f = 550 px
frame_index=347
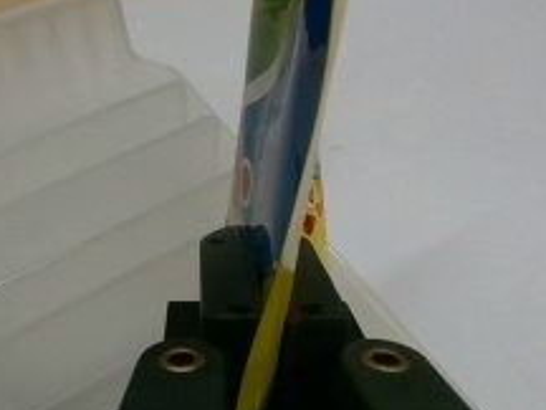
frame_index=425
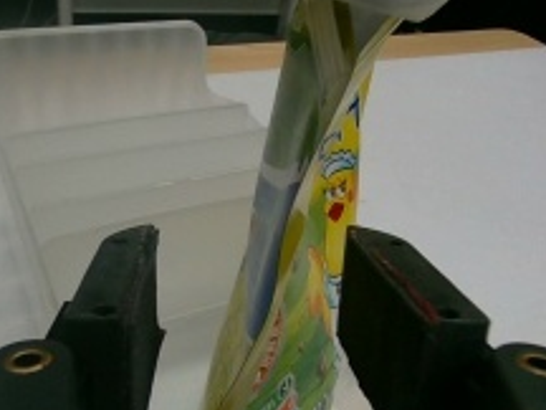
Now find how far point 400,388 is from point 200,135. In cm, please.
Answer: 20.1 centimeters
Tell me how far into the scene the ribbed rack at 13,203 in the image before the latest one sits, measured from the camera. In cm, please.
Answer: 19.2 centimeters
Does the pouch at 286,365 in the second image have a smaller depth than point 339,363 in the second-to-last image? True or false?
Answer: False
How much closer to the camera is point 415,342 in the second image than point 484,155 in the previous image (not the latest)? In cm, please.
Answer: 23.8 centimeters
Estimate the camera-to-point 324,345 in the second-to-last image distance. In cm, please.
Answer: 8.0 centimeters
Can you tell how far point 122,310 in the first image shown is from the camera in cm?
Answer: 20.5 centimeters
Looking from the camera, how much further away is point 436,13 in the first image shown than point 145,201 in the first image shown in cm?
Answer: 17.3 centimeters
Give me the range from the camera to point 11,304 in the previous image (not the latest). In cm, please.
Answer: 18.7 centimeters
